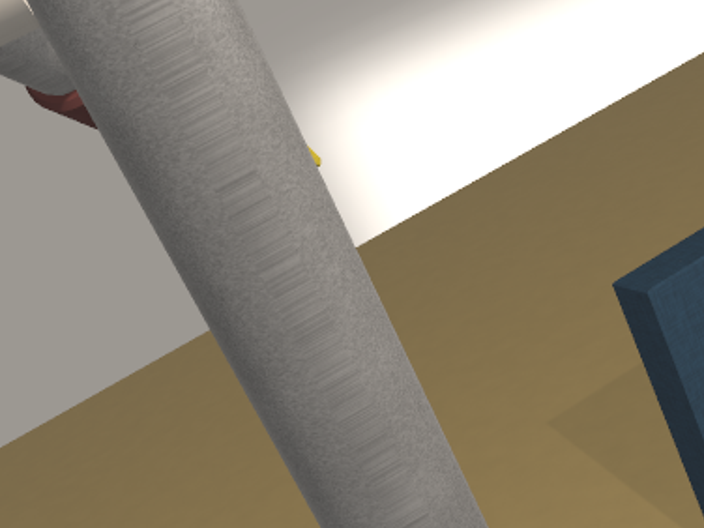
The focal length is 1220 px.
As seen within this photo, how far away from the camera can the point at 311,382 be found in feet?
1.002

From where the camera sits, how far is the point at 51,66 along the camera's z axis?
20.85 inches

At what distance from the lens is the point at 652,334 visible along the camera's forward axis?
194.9cm

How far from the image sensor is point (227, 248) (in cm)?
29.0

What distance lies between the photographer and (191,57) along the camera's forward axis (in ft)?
0.897

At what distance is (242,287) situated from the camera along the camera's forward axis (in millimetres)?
295

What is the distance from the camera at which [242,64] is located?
0.282 metres

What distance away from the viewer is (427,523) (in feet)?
1.072

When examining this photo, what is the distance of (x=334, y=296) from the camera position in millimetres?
302
